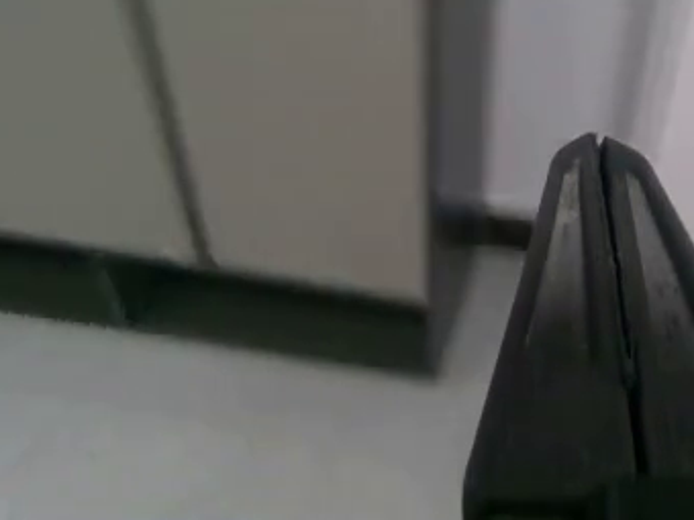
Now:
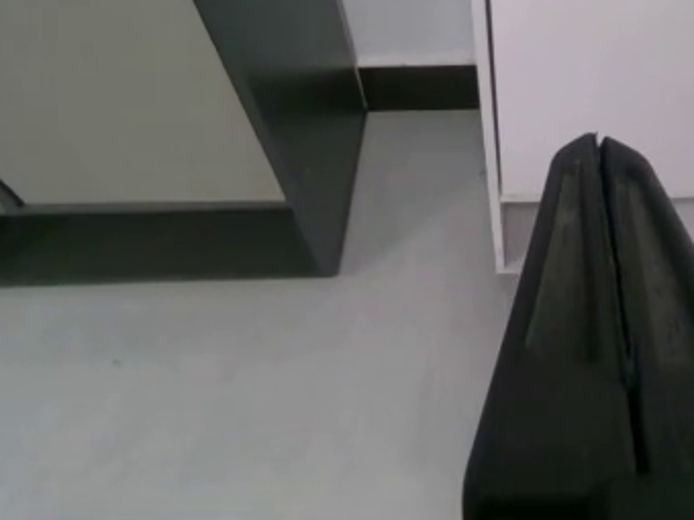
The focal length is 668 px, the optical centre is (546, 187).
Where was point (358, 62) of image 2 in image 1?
[485, 197]
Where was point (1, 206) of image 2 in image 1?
[194, 260]
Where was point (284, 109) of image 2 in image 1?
[446, 218]
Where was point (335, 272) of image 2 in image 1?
[439, 373]
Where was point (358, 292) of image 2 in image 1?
[457, 395]
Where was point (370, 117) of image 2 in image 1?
[485, 244]
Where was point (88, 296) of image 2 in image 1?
[222, 356]
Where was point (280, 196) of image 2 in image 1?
[421, 295]
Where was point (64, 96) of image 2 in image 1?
[290, 178]
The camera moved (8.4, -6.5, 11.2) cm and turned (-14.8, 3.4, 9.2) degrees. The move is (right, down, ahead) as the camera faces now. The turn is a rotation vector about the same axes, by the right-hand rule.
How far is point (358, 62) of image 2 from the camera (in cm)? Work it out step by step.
Match in image 1: (485, 197)
Lens distortion: small
With the camera's turn undone = (485, 197) rotated by (14.8, -3.4, -9.2) degrees = (431, 35)
Parallax in x = 431 - 358 = 73 px
Pixels from centre = 431 - 546 = -115 px
Depth = (focal length * move right - pixels from centre * move ahead) / parallax = (668 * 8.4 - (-115) * 11.2) / 73 = (5611.2 - (-1288)) / 73 = 6899.2 / 73 = 94.5 cm
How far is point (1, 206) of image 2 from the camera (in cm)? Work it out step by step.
Match in image 1: (194, 260)
Lens distortion: too large to triangulate
Estimated depth ≈ 67.2 cm
